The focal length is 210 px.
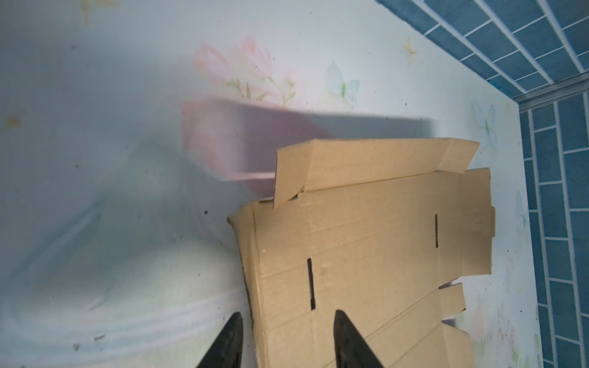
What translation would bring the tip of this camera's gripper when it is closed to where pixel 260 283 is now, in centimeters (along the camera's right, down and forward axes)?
(-1.5, -0.3, 3.6)

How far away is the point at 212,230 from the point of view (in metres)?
0.140

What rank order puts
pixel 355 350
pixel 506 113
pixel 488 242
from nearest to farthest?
pixel 355 350, pixel 488 242, pixel 506 113

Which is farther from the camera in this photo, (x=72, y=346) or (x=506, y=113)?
(x=506, y=113)

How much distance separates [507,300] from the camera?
38.7 centimetres

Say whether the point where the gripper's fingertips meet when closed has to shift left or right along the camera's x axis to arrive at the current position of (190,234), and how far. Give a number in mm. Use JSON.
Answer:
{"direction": "left", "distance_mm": 61}

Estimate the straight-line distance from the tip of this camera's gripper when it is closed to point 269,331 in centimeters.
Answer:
4.8

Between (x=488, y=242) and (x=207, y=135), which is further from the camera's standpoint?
(x=488, y=242)

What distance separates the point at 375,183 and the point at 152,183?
179 millimetres

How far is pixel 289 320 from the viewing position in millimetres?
141

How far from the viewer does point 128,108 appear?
0.123 m

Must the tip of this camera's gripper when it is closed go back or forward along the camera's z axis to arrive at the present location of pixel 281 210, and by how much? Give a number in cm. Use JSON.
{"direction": "forward", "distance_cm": 4.8}

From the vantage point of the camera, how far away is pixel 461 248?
0.268 meters

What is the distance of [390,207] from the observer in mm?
205

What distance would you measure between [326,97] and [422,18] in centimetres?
25.8

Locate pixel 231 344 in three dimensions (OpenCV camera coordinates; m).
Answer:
(-0.019, 0.048, 0.074)

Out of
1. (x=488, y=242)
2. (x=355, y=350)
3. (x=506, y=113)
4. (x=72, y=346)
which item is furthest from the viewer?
(x=506, y=113)

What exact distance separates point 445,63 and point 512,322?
0.461 m

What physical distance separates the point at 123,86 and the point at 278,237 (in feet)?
0.414

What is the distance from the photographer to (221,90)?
15.0 cm

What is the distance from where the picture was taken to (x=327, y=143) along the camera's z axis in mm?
138

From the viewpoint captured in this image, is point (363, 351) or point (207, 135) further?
point (207, 135)

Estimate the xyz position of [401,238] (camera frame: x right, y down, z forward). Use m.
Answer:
(0.119, 0.036, 0.213)

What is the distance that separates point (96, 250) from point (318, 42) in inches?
9.07

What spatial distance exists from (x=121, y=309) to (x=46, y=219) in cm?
5.7

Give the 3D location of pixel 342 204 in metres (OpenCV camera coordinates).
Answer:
(0.047, 0.003, 0.174)

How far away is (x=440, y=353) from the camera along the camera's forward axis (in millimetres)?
251
